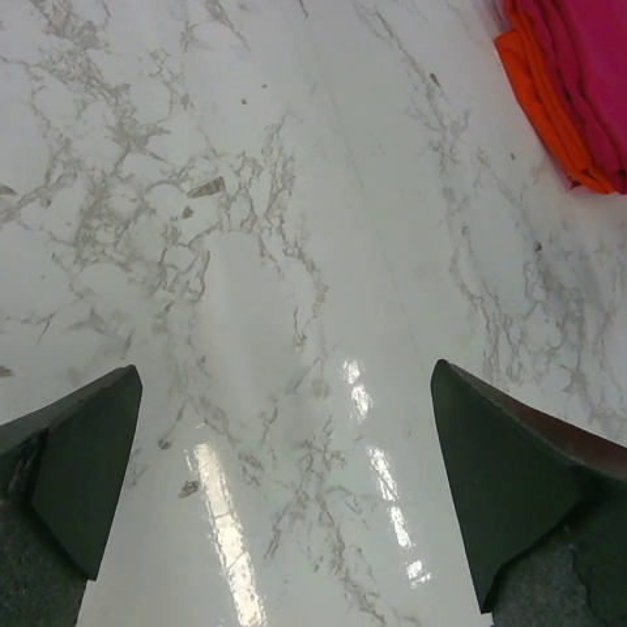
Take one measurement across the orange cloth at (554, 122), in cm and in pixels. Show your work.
Real span ≈ 16.2 cm
Opposite edges: (509, 31), (588, 189)
Apparent span = √((588 - 509)² + (189 - 31)²) = 177 px
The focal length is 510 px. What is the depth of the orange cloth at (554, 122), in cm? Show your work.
Depth = focal length × real span / apparent span = 510 × 16.2 / 177 = 46.7 cm
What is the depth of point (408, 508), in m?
0.306
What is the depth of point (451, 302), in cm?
36.5
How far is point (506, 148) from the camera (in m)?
0.441
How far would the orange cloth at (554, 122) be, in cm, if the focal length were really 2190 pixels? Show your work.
Depth = focal length × real span / apparent span = 2190 × 16.2 / 177 = 200.4 cm
